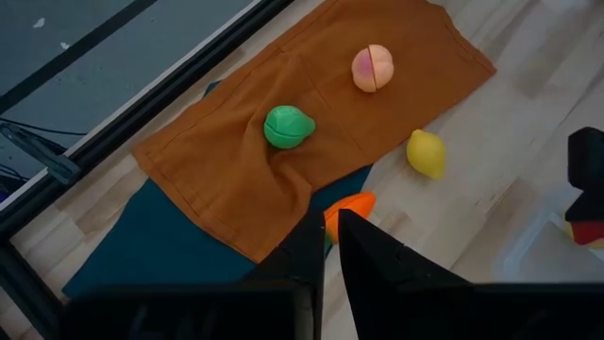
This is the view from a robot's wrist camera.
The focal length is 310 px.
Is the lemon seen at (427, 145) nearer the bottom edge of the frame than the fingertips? no
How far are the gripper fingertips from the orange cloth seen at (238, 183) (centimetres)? 24.6 centimetres
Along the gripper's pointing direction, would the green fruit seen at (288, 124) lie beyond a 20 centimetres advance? yes
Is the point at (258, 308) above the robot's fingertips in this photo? no
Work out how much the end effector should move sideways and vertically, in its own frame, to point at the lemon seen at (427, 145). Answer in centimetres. 13.0 centimetres to the right, 3.5 centimetres down
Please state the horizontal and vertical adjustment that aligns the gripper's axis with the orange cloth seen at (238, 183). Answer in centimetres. 8.4 centimetres to the left, 7.2 centimetres down
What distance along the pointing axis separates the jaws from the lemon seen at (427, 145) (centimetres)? 24.5 centimetres
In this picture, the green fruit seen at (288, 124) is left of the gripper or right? left
